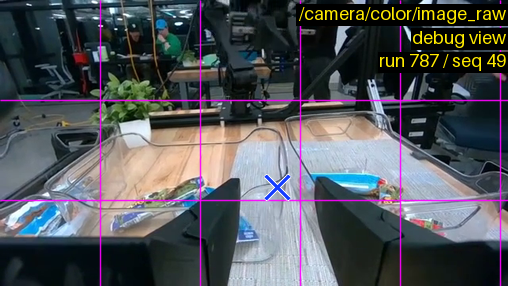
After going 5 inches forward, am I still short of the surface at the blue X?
Yes
